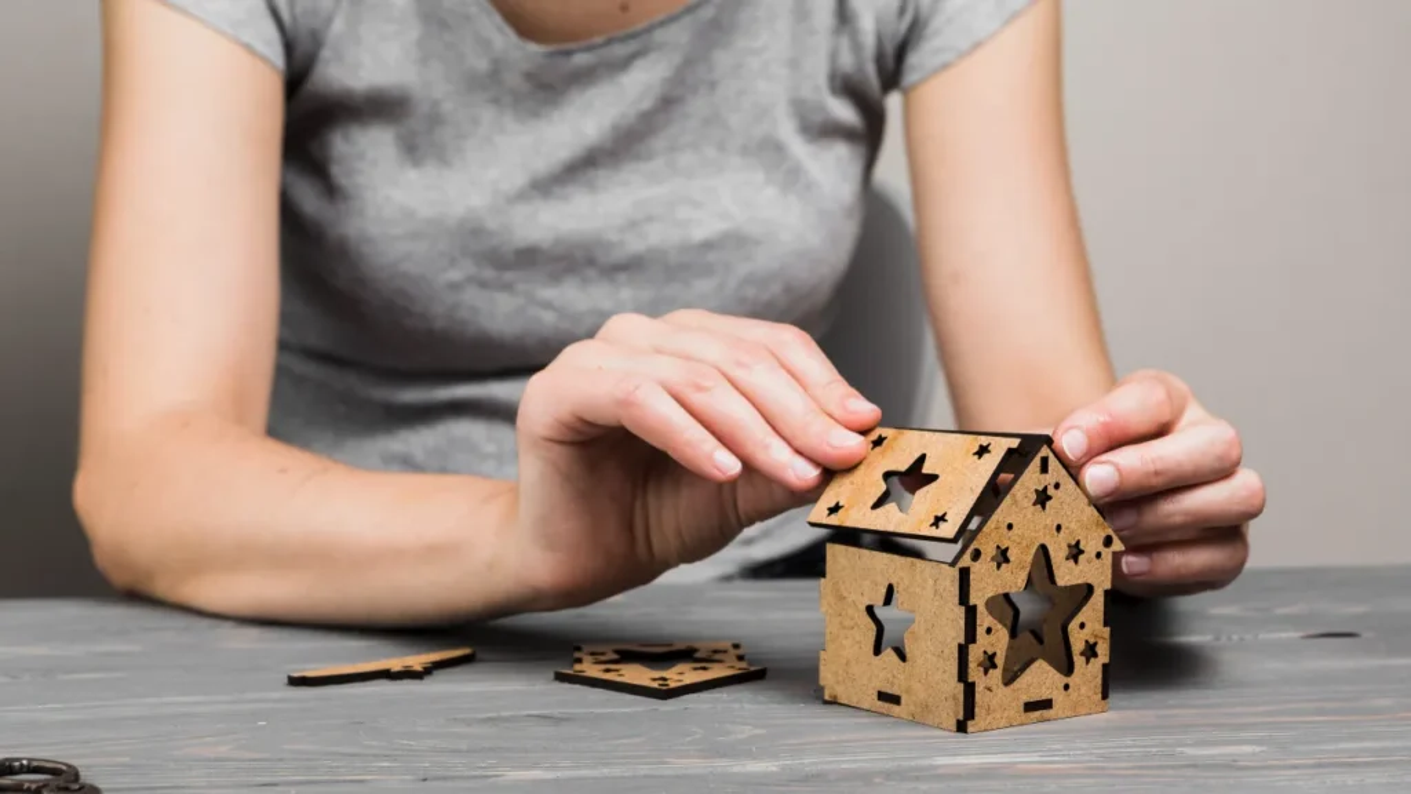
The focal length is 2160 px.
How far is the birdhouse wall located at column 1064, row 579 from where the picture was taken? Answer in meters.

about 0.83 meters

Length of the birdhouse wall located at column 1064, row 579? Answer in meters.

about 0.10 meters

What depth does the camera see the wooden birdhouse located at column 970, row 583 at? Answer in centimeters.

about 80 centimeters

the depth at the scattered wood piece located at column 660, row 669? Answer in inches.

about 35 inches

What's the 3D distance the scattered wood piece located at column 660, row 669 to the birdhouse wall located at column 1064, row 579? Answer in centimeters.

about 18 centimeters

